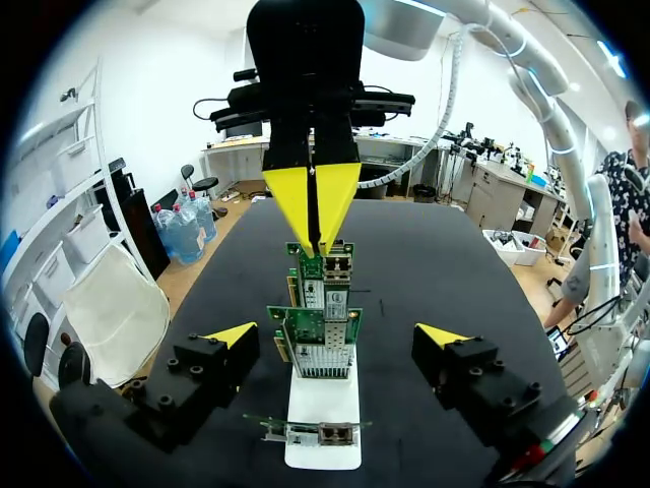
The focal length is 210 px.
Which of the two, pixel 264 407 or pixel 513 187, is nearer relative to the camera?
pixel 264 407

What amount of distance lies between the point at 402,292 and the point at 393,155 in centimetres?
264.1

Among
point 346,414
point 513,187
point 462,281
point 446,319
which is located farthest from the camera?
point 513,187

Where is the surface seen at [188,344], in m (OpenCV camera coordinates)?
(-0.057, 0.037, 0.063)

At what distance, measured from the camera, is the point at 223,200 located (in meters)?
2.516

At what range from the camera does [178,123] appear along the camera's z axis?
160.7 centimetres

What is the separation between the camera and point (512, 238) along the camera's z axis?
1516 millimetres

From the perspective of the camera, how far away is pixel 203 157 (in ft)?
7.322

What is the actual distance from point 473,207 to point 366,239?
185.2cm

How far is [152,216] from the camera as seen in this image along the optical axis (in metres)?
1.388

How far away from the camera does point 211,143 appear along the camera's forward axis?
2.303 meters

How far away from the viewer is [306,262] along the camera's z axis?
0.213 m

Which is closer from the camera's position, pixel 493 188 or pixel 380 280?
pixel 380 280

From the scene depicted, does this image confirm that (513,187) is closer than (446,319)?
No

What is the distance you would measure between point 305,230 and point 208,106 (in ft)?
10.448

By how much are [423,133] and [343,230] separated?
8.792ft

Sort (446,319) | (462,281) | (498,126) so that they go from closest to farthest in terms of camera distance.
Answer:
1. (446,319)
2. (462,281)
3. (498,126)

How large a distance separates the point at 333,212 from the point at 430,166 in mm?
2853

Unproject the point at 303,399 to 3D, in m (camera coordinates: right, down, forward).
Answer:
(-0.036, 0.172, 0.198)

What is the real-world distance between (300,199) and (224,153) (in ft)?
10.762

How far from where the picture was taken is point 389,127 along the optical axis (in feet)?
7.972

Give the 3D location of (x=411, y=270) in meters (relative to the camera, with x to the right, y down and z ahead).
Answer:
(0.148, 0.043, 0.391)

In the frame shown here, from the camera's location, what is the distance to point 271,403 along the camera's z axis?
0.197 m
